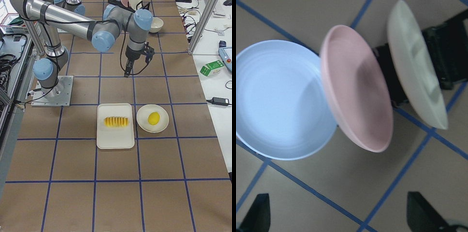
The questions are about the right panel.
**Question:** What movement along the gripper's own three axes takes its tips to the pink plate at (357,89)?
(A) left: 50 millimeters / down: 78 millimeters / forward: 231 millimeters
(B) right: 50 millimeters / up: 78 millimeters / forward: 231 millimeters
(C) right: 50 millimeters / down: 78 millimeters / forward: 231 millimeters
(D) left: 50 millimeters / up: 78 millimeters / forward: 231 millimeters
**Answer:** B

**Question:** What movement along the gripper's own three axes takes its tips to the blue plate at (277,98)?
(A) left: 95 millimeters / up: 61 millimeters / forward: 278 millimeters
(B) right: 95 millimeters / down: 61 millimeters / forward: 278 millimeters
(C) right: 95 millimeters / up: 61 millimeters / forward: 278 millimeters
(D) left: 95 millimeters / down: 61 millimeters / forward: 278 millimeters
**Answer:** A

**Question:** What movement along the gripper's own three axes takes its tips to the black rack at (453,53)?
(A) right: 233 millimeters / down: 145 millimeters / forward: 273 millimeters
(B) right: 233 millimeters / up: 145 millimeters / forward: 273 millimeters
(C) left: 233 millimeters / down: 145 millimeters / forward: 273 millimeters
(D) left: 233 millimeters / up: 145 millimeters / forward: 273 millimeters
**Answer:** B

